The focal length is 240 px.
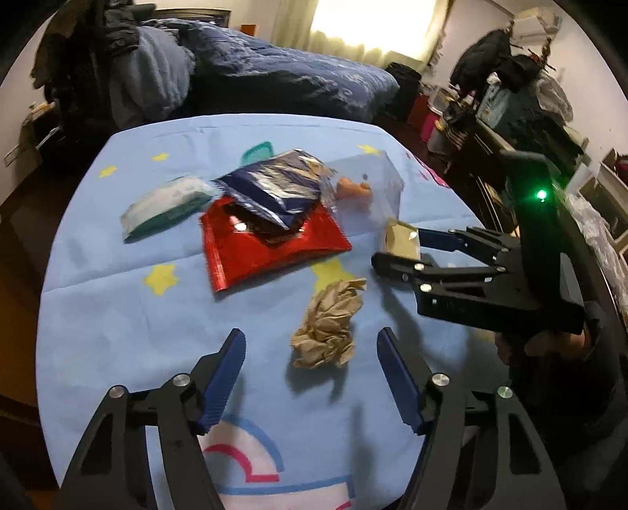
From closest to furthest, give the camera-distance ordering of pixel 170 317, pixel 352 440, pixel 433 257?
1. pixel 352 440
2. pixel 170 317
3. pixel 433 257

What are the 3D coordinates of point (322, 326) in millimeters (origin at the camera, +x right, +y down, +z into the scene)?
(7, 32, 134)

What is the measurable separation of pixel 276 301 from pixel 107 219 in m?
0.190

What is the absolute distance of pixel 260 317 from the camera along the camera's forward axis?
15.6cm

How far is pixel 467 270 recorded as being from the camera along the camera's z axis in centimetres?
14.0

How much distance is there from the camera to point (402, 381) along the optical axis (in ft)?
0.263

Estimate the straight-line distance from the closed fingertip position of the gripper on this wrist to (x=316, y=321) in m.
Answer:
0.009

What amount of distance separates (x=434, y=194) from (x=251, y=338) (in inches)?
13.24

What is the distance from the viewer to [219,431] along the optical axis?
108mm

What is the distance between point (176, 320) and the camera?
14.0 cm

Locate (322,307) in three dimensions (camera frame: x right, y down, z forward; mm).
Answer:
(7, 22, 140)

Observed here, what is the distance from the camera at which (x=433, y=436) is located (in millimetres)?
48

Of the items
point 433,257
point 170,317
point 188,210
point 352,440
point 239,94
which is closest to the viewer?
point 352,440

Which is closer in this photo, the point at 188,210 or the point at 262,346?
the point at 262,346

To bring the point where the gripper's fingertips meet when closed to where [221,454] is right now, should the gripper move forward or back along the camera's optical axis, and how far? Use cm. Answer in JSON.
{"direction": "back", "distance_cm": 3.1}

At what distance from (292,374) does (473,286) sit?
0.125 metres

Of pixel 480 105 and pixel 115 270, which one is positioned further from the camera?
pixel 480 105

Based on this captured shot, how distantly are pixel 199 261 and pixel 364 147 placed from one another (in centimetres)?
33.6

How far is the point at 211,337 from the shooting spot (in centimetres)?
14.0

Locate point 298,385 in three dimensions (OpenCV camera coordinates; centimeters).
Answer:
(-0.7, 7.1, 13.5)

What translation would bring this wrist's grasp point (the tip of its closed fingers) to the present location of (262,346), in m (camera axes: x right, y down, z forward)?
(-0.030, 0.014, 0.015)

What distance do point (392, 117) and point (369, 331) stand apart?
3051mm

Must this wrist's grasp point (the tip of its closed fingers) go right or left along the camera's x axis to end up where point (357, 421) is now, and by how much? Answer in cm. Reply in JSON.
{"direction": "right", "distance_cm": 3.0}

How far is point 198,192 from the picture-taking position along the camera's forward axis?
0.632 feet

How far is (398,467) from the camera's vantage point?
4.36 inches

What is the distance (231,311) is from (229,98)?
83.9 cm

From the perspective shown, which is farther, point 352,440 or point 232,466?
point 352,440
